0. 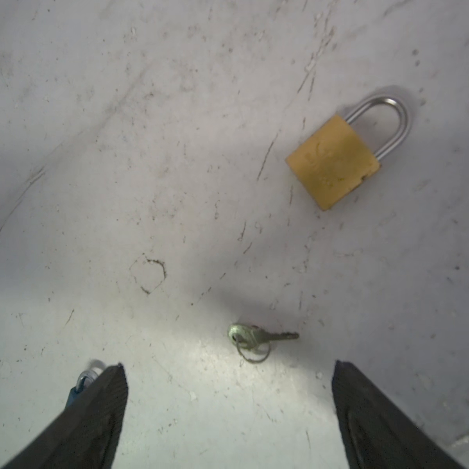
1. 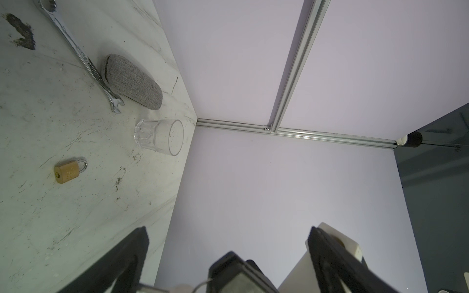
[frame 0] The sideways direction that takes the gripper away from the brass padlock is left.
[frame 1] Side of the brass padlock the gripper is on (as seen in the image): right
